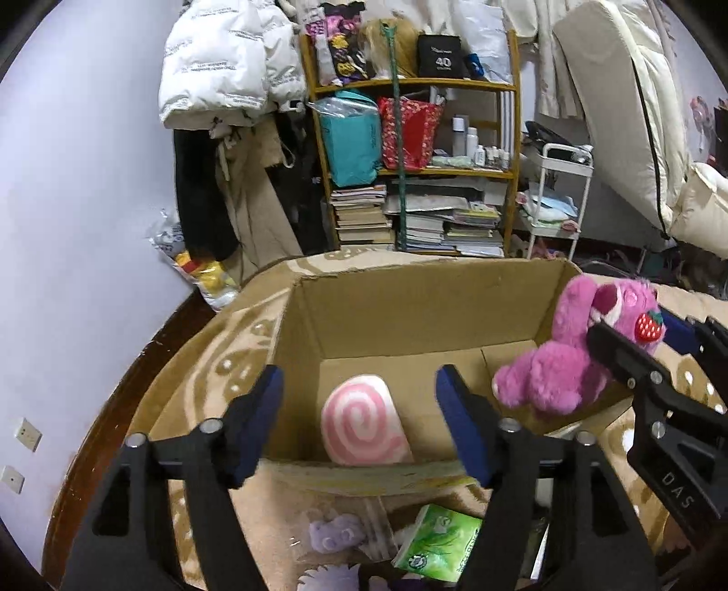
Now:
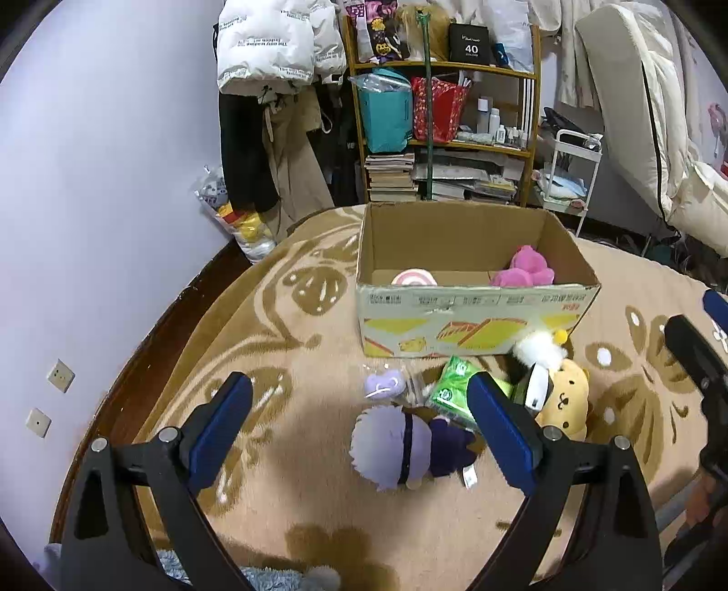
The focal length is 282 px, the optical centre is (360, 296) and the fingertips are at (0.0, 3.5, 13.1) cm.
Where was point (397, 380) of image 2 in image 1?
[353, 531]
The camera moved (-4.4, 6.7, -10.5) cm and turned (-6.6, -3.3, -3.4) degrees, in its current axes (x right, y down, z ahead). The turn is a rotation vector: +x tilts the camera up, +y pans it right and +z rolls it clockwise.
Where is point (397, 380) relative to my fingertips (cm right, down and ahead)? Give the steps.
Match in image 1: (353, 531)
Lens distortion: too large to triangulate
Estimated depth ≈ 27.5 cm
Right of the camera ≈ 3.8 cm
Down from the camera ≈ 8.5 cm
Offset = (right, down, depth) − fingertips = (3.8, 8.5, 27.5) − (0.0, 3.5, 13.1) = (3.8, 5.0, 14.4) cm
Is that point where the fingertips would close? no
